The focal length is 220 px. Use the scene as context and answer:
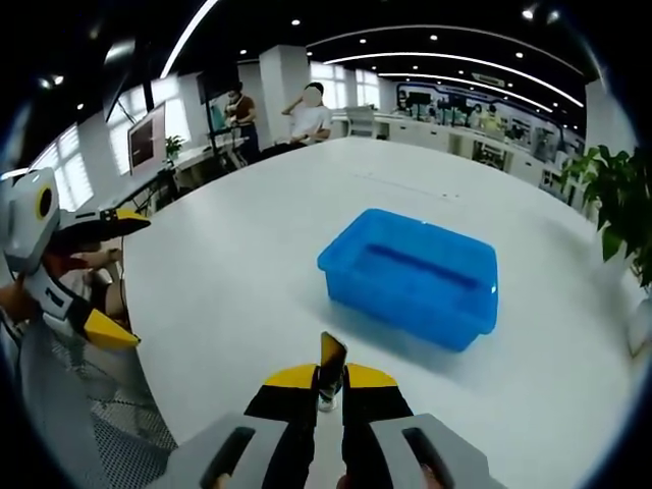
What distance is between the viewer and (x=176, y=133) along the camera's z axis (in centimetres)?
271.1

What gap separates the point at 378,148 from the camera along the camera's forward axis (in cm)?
78.7

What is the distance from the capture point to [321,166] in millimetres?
602

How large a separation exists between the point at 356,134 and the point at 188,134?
121.25 inches

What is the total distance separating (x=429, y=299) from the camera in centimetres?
21.3

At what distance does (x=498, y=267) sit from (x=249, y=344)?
33.5 cm

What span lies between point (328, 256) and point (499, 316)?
209 millimetres

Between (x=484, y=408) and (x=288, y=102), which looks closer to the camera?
(x=484, y=408)

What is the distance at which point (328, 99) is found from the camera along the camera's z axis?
4285 millimetres

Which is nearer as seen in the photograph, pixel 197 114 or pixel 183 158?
pixel 183 158

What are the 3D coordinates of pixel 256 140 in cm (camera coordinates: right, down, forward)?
(-84.4, -139.6, 213.7)

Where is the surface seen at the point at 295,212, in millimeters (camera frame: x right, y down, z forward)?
(-60, -86, 385)

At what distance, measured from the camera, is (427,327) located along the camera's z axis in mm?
169

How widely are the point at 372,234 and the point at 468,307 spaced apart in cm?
14.9

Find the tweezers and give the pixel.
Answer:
[331,354]

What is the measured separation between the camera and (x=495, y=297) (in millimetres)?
143

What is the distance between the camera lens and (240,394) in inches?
5.91

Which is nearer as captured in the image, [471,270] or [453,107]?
[471,270]
